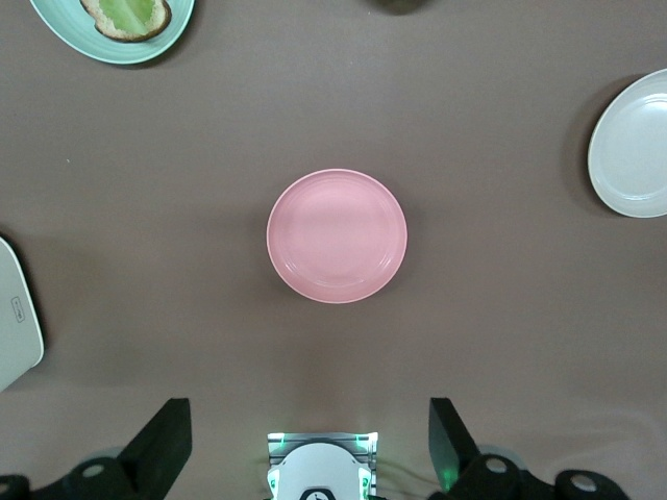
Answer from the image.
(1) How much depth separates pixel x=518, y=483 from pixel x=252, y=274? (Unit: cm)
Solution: Approx. 51.3 cm.
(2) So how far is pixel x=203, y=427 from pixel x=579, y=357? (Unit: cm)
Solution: Approx. 65.3 cm.
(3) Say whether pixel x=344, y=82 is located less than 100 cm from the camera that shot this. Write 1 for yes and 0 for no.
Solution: 1
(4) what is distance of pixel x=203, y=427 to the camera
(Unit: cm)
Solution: Approx. 69.9 cm.
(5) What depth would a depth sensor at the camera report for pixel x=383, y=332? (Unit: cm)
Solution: Approx. 64.7 cm.
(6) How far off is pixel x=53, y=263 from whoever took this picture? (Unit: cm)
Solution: Approx. 59.5 cm.
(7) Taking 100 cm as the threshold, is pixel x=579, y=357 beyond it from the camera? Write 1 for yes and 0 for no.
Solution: 0
